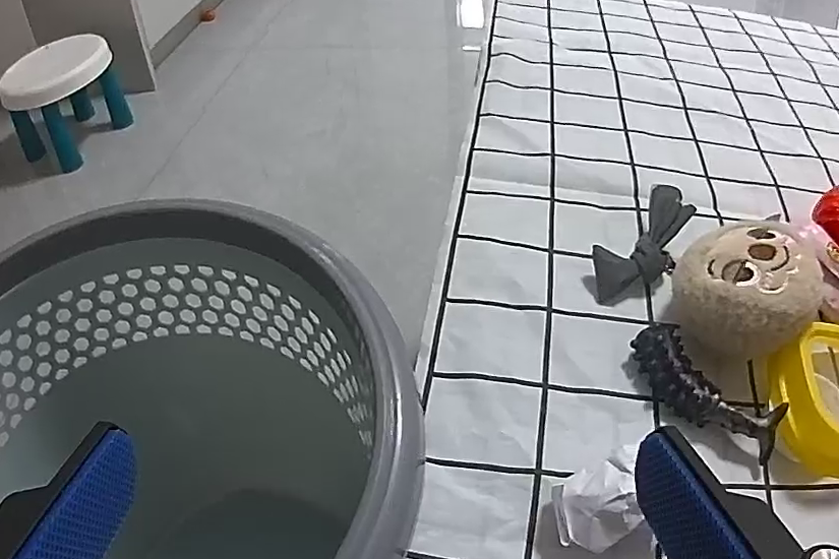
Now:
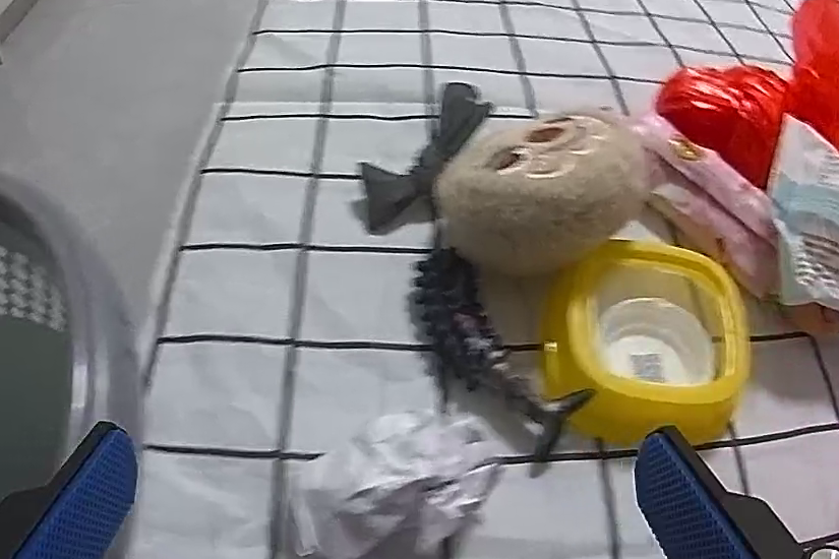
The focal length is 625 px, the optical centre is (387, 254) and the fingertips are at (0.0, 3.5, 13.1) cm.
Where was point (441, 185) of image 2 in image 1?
[685, 285]
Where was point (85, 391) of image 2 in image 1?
[393, 411]
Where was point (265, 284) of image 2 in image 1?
[521, 337]
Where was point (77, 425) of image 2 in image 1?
[388, 438]
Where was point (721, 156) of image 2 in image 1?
out of view
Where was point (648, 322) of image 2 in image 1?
[837, 387]
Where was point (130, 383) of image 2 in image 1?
[416, 409]
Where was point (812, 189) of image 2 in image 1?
out of view
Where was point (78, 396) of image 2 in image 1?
[386, 415]
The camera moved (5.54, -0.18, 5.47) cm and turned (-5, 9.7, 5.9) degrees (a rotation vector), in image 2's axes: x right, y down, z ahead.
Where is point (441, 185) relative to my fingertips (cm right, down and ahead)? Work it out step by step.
Same point in image 1: (685, 285)
Lens distortion: too large to triangulate
Depth ≈ 20.4 cm
Right of the camera = (x − centre x) × depth / focal length = (441 − 387) × 20.4 / 625 = 1.8 cm
Down from the camera = (y − centre y) × depth / focal length = (185 − 254) × 20.4 / 625 = -2.3 cm
Offset = (right, down, depth) − fingertips = (1.8, -2.3, 20.4) − (0.0, 3.5, 13.1) = (1.8, -5.8, 7.3) cm
Between the fingers? no
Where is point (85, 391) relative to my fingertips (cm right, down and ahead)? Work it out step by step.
Same point in image 1: (393, 411)
Lens distortion: too large to triangulate
Depth ≈ 15.8 cm
Right of the camera ≈ -8.5 cm
Down from the camera ≈ 3.9 cm
Offset = (right, down, depth) − fingertips = (-8.5, 3.9, 15.8) − (0.0, 3.5, 13.1) = (-8.5, 0.4, 2.7) cm
Between the fingers? no
